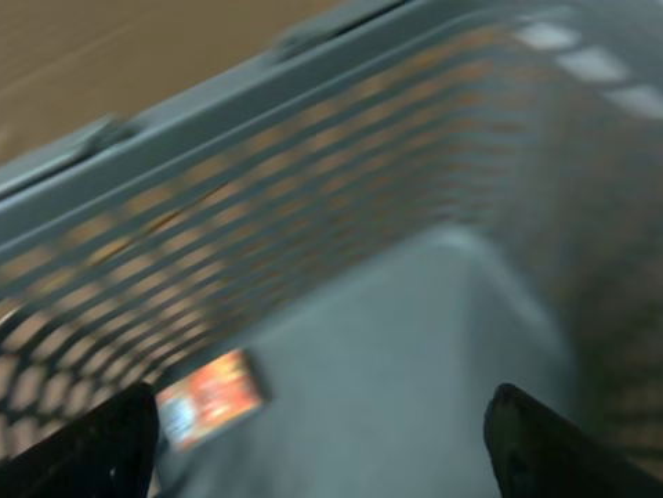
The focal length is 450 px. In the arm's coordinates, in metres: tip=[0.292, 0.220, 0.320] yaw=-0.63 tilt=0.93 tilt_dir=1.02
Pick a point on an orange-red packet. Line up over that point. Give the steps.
Orange-red packet: at (213, 396)
Spot straight below the gripper: (355, 460)
Offset right in the picture ≈ -0.115 m
Offset up in the picture ≈ 0.047 m
Picture right, in the arm's axes = (cos(yaw), sin(yaw)) = (cos(-0.63), sin(-0.63)) = (0.808, -0.589)
Picture up, in the arm's axes = (-sin(yaw), cos(yaw)) = (0.589, 0.808)
Move = offset right × picture right + offset up × picture up = -0.115 × (0.808, -0.589) + 0.047 × (0.589, 0.808) = (-0.065, 0.106) m
Goal = tip + move = (0.292, 0.220) + (-0.065, 0.106) = (0.227, 0.326) m
Length of the move = √((-0.065)² + 0.106²) = 0.124 m
Lined up to begin with (within 0.02 m)? 0.124 ≥ 0.02, so no
